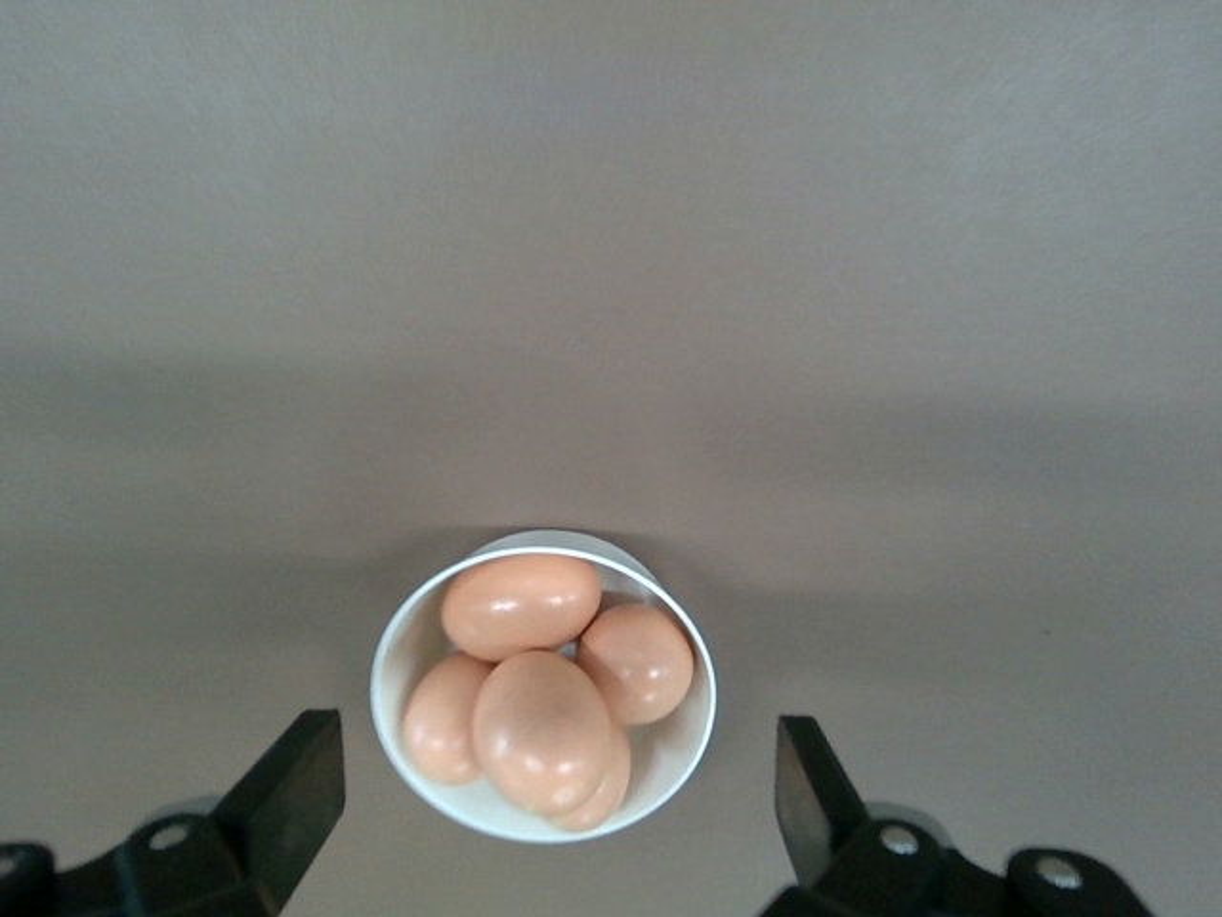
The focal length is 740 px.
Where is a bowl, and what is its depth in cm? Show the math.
Position in the image: (678, 738)
Endpoints: (438, 576), (648, 813)
Size in pixels = sqrt((648 - 438)^2 + (813 - 576)^2) = 317 px
Actual size ≈ 11.8 cm
Distance = focal length * actual size / size in pixels = 740 * 11.8 / 317 = 27.5 cm
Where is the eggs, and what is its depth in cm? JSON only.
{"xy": [539, 723], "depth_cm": 23.1}
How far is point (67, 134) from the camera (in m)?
0.25
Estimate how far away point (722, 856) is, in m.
0.34
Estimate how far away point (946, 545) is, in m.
0.29
